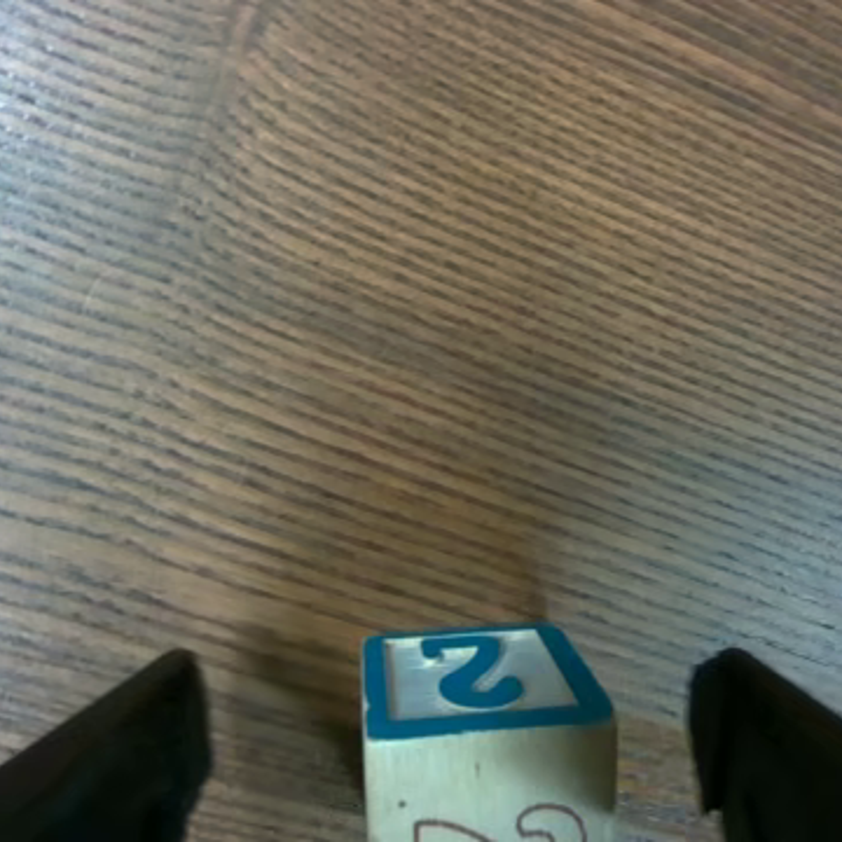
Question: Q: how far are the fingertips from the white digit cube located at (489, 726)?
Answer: 1.0 centimeters

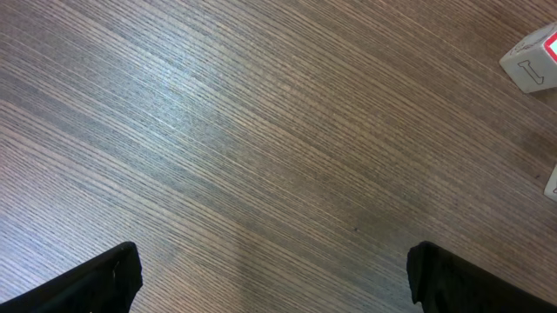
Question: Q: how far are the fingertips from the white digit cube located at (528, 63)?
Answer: 20.0 centimeters

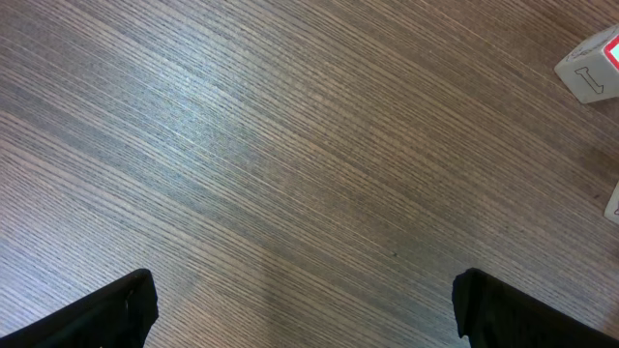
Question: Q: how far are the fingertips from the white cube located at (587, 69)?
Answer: 19.9 centimeters

